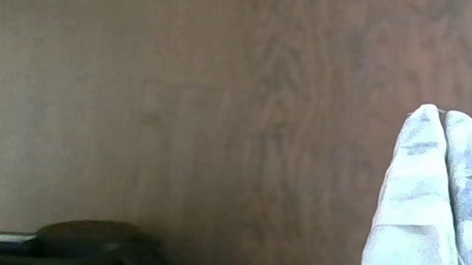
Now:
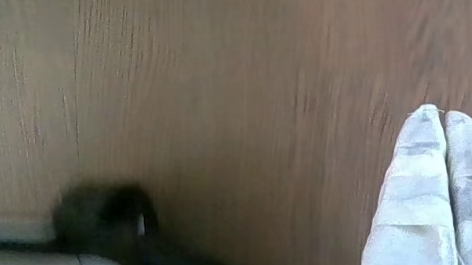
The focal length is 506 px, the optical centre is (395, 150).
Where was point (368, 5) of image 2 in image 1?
[215, 22]
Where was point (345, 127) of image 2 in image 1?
[189, 145]
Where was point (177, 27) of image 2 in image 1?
[24, 40]
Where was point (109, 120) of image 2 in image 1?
out of view
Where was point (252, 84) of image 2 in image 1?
[97, 99]
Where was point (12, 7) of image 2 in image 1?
out of view
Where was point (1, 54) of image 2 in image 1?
out of view
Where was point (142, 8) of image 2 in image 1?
out of view
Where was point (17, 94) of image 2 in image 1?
out of view
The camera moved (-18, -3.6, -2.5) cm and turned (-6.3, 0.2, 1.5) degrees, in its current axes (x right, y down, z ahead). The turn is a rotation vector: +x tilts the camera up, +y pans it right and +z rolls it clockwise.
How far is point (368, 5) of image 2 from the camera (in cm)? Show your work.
Match in image 1: (215, 22)
Lens distortion: small
Corrected for the turn = (215, 22) rotated by (6.3, -0.2, -1.5) degrees = (203, -34)
Disparity in x = 203 - 368 = -165 px
Pixels from centre = 203 - 395 = -192 px
Depth = (focal length * move right - pixels from centre * move ahead) / disparity = (506 * (-18) - (-192) * (-2.5)) / (-165) = (-9108 - 480) / (-165) = -9588 / (-165) = 58.1 cm
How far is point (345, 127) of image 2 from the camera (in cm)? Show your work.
Match in image 1: (189, 145)
Lens distortion: small
Corrected for the turn = (189, 145) rotated by (6.3, -0.2, -1.5) degrees = (185, 95)
Disparity in x = 185 - 345 = -160 px
Pixels from centre = 185 - 395 = -210 px
Depth = (focal length * move right - pixels from centre * move ahead) / disparity = (506 * (-18) - (-210) * (-2.5)) / (-160) = (-9108 - 525) / (-160) = -9633 / (-160) = 60.2 cm
